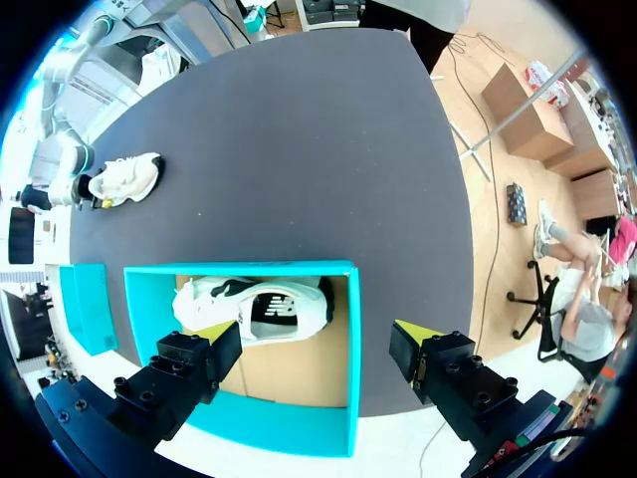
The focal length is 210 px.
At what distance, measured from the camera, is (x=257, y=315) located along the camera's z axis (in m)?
0.30

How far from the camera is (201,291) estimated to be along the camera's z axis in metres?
0.30

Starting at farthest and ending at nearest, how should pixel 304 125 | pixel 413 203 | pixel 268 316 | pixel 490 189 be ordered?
pixel 490 189, pixel 304 125, pixel 413 203, pixel 268 316

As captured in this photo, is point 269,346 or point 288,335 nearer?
point 288,335

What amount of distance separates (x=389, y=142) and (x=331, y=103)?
0.464 feet

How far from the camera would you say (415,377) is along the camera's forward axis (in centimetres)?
7.4

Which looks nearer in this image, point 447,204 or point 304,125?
point 447,204

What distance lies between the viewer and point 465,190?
31.7 cm

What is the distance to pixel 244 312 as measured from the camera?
24.7 cm

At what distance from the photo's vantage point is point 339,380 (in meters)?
0.33

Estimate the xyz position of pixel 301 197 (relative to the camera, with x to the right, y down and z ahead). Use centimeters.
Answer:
(-2.7, -7.8, 35.1)

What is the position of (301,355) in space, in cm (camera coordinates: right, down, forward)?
(-2.8, 19.8, 33.8)

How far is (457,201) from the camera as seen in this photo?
318 mm

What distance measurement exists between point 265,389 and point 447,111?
170.4 centimetres

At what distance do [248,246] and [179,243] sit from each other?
173 mm

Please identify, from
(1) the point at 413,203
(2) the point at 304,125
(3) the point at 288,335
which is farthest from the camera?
(2) the point at 304,125

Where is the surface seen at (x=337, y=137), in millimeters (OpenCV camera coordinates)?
(38, -192, 348)

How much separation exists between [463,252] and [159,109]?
89.1 centimetres

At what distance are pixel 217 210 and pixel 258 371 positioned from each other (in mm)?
325

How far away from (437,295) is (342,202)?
232 millimetres

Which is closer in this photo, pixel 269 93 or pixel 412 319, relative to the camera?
pixel 412 319

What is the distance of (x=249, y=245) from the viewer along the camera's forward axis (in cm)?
36.0

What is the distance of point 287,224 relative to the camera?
1.157 ft
